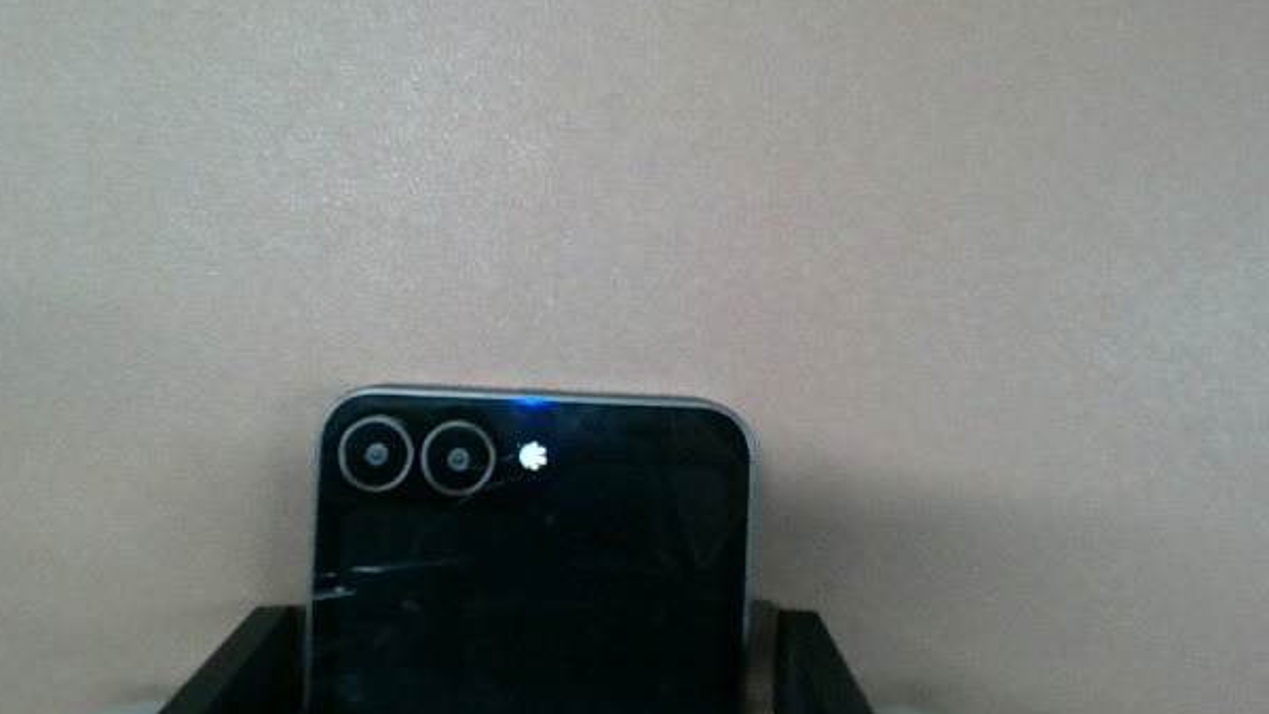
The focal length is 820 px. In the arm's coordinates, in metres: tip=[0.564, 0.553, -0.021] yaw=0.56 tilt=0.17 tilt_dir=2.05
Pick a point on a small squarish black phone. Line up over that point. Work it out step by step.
Small squarish black phone: pixel (528, 539)
Where the gripper would land: (544, 630)
Error right in the image ~ -0.001 m
Error up in the image ~ 0.023 m
Image right, in the arm's axes = (cos(yaw), sin(yaw)) = (cos(0.56), sin(0.56)) = (0.847, 0.531)
Image up, in the arm's axes = (-sin(yaw), cos(yaw)) = (-0.531, 0.847)
Move = error right * image right + error up * image up = -0.001 * (0.847, 0.531) + 0.023 * (-0.531, 0.847) = (-0.013, 0.019) m
New position = tip + move = (0.564, 0.553) + (-0.013, 0.019) = (0.551, 0.572) m
Length of the move = sqrt((-0.013)**2 + 0.019**2) = 0.023 m
Lined up to begin with (within 0.02 m)? 0.023 >= 0.02, so no
